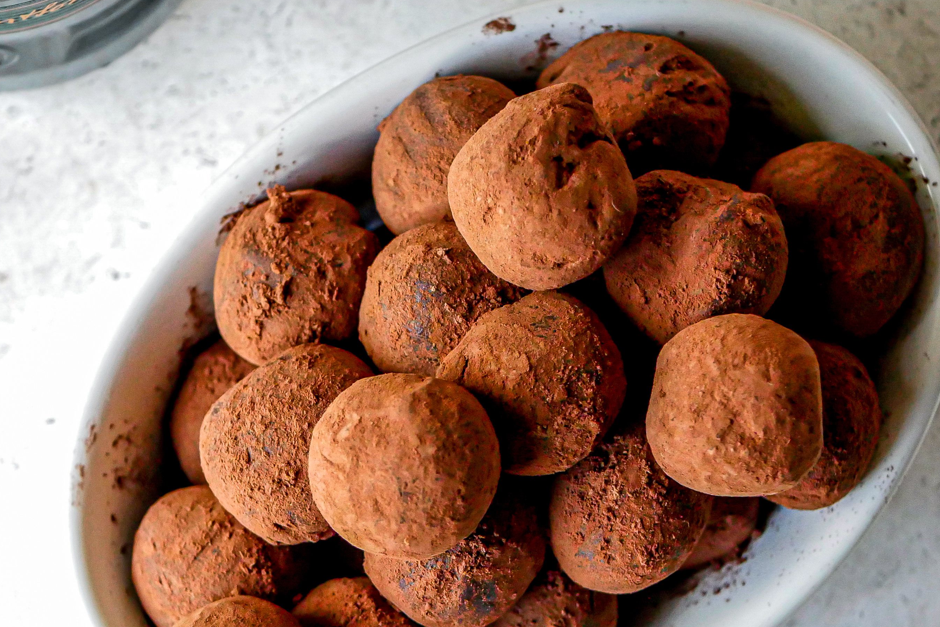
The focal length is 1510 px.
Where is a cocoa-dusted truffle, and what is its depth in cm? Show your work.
Pixel: (542, 190)
Edges: (539, 287), (546, 88)
Span in the image = sqrt((546 - 539)^2 + (287 - 88)^2) = 199 px
True span ≈ 3.2 cm
Distance = focal length * true span / span in the image = 1510 * 3.2 / 199 = 24.3 cm
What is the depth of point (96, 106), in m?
0.347
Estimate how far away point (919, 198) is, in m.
0.276
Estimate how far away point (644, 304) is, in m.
0.261
